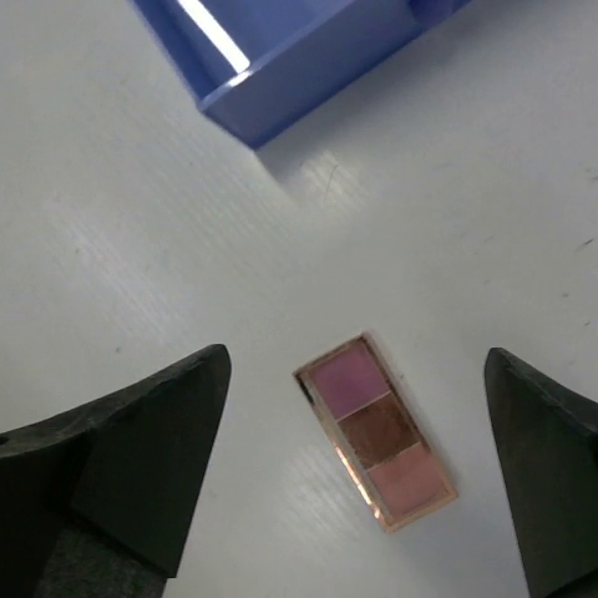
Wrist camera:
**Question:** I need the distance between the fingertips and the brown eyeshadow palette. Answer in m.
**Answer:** 0.139 meters

